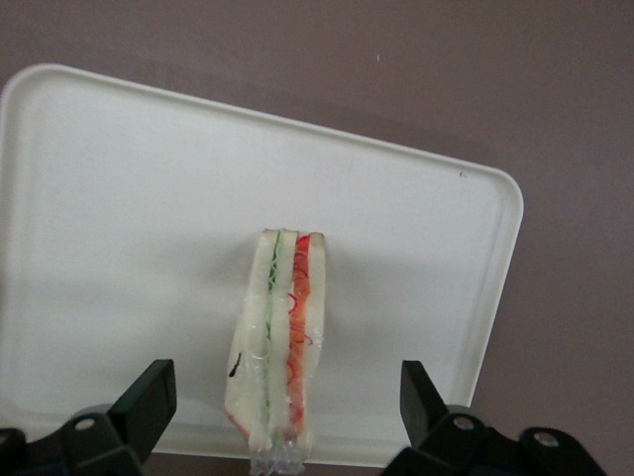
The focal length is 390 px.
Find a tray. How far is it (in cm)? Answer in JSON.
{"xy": [119, 198], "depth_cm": 27.0}
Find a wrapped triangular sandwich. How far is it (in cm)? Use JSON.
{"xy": [277, 342], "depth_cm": 23.3}
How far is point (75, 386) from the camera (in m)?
0.287
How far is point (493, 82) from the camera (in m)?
0.300
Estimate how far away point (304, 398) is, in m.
0.234
